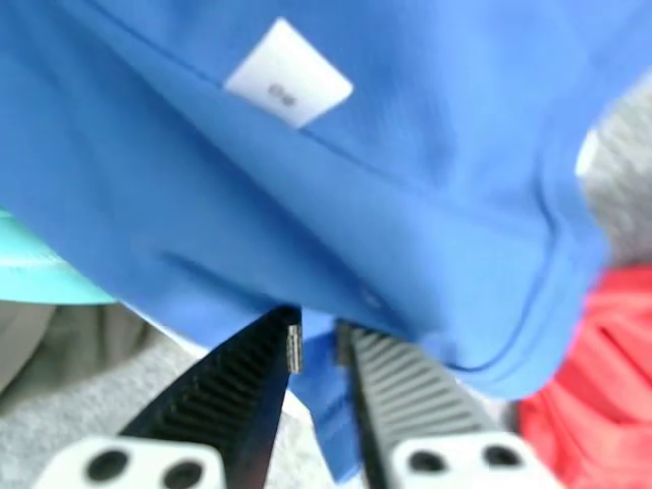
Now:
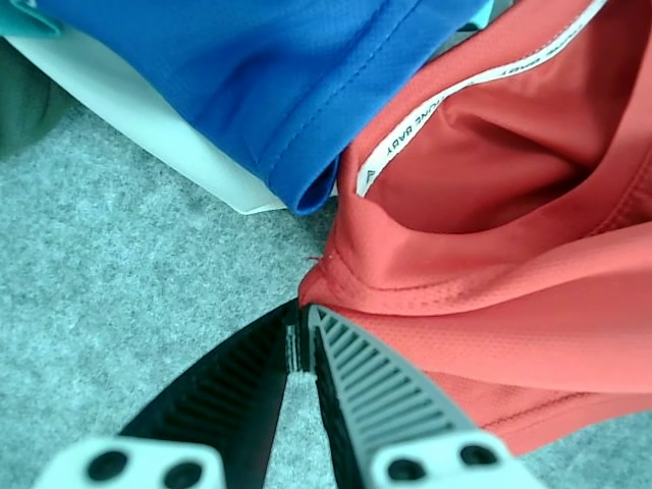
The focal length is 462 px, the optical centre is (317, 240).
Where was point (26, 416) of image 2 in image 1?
out of view
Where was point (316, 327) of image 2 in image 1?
moved
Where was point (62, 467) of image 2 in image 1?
on the gripper
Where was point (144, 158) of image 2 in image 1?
hidden
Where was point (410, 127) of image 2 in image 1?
hidden
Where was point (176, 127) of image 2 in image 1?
hidden
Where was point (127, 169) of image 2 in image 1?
hidden
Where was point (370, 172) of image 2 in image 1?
hidden
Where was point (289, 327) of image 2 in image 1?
on the gripper
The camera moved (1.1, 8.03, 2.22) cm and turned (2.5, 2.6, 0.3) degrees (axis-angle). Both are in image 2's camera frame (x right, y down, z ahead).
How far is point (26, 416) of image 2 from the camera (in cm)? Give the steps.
Match in image 1: out of view, so can't triangulate
Depth by eye ~ 16.9 cm
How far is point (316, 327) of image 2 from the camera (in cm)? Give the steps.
Match in image 1: it moved, so can't triangulate
Depth by eye ~ 11.7 cm
